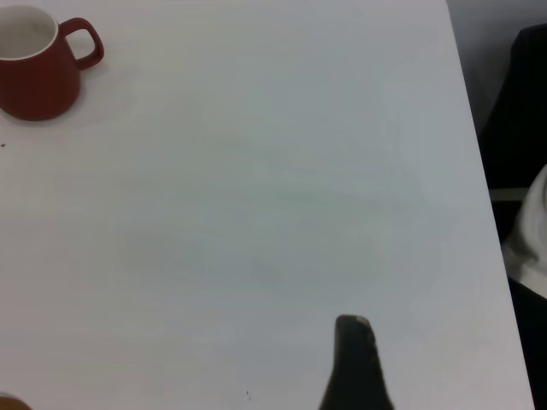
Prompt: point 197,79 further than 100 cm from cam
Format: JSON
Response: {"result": false}

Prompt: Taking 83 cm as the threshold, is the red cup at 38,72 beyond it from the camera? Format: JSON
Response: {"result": false}

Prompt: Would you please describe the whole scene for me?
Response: A mostly empty, pale tabletop fills the view, with a dark red mug near the top left corner. A dark object reaches in from the bottom edge, and a small part of a brownish object shows at the bottom left. Past the table's right edge there are black and whitish shapes.

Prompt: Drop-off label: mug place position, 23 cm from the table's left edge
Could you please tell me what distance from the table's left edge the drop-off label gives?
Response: The label gives a distance of 23 cm from the table's left edge.

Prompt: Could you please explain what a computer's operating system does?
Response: An operating system manages a computer's hardware and lets other programs run on it.

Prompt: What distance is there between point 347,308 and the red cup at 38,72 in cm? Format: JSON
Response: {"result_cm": 36.9}

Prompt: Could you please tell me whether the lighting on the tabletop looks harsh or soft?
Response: The lighting on the tabletop looks soft and fairly even.

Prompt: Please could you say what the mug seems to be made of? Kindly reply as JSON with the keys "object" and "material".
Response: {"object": "mug", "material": "ceramic"}

